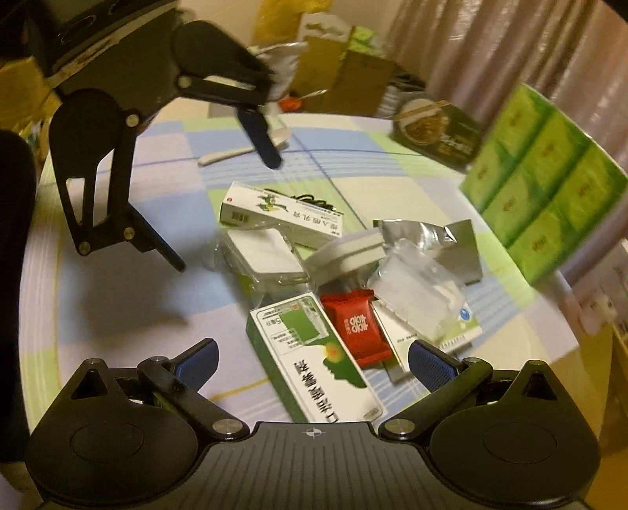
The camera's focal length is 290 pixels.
Query: Tell me how far into the scene the dark oval tin @ (435,132) sits, measured from the camera. Give it in metres. Reply in plain English.
Result: It's 0.503 m away.
Query: I'm trying to figure out if the white spoon @ (239,151) or the long white box @ (280,215) is closer to the camera. Which? Reply in plain English.
Result: I'd say the long white box.
Query: What's the length of the vector from the long white box @ (280,215) to the white spoon @ (239,151)? Give it in metres. Reply in plain English.
Result: Roughly 0.150 m.
Query: Of the two, point (345,155) and the red packet @ (357,327), which one is farther back? Reply in plain English.
Result: Probably point (345,155).
Query: Find the distance between the green-and-white box @ (314,369) and the camera. Give it in metres. Reply in plain English.
Result: Its depth is about 0.171 m.
Query: Say the depth of the checked tablecloth @ (117,299). Give it in metres. Reply in plain English.
Result: Estimated at 0.187 m.
Query: Which is closer: point (185,328), point (376,34)? Reply in plain English.
Result: Point (185,328) is nearer.
Query: Work out which of point (188,295) and point (406,119) is closer to the camera. Reply in plain English.
Result: I'd say point (188,295).
